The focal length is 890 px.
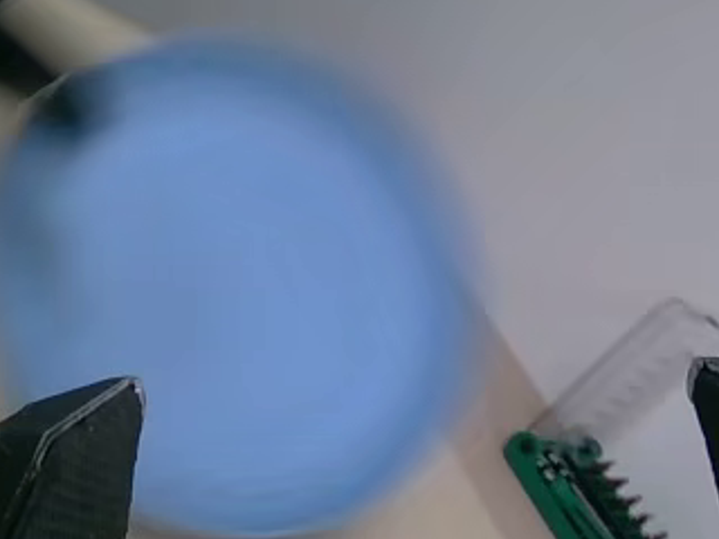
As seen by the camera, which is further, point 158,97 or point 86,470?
point 158,97

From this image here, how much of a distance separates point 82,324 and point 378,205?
0.129 meters

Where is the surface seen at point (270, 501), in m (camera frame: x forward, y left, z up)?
(0.329, 0.033, -0.088)

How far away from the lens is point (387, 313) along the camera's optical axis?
1.193 feet

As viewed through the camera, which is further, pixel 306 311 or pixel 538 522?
pixel 538 522

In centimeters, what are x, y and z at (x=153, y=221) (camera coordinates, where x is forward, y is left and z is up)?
(33.7, 7.8, 1.8)

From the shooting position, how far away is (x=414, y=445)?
0.353 metres

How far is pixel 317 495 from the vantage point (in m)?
0.336

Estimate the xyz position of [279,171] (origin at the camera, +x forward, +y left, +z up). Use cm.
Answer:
(35.9, 3.2, 3.9)

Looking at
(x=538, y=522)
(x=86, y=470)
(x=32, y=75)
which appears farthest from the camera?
(x=538, y=522)

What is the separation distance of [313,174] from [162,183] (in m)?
0.061

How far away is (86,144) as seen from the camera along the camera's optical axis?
1.078ft

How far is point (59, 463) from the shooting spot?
2.89 inches

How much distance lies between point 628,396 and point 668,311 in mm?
86

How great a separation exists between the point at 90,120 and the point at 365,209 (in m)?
0.113

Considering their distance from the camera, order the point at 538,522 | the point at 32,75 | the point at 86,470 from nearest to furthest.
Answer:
the point at 86,470, the point at 32,75, the point at 538,522

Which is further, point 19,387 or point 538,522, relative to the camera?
point 538,522

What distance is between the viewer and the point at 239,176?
1.158ft

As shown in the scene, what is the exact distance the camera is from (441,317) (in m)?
0.369

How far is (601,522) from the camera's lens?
0.604m

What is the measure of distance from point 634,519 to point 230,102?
1.540 feet

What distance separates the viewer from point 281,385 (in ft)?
1.128
